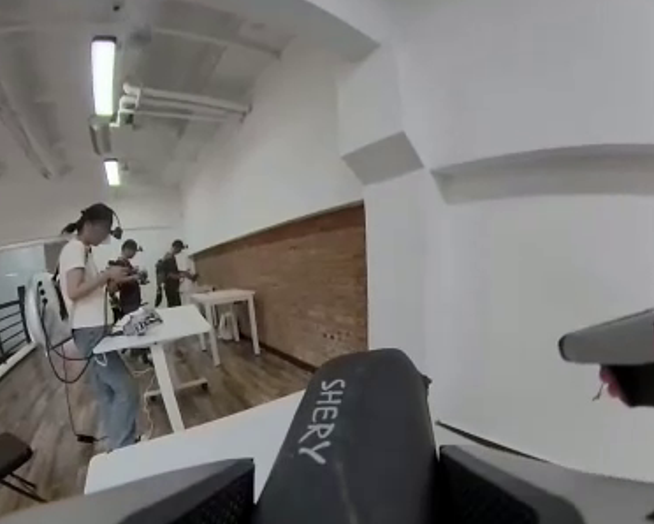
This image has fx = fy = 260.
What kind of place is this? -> A white-walled indoor workspace
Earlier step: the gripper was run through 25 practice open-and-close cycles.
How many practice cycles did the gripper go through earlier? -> The gripper went through 25 practice open-and-close cycles.
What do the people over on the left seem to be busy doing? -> Working with their hands at tables
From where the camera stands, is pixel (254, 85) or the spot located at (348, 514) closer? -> the spot located at (348, 514)
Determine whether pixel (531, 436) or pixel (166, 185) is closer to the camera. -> pixel (531, 436)
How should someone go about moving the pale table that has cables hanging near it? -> Clear the cables first, then lift it
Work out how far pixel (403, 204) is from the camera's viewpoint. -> 124.3 centimeters
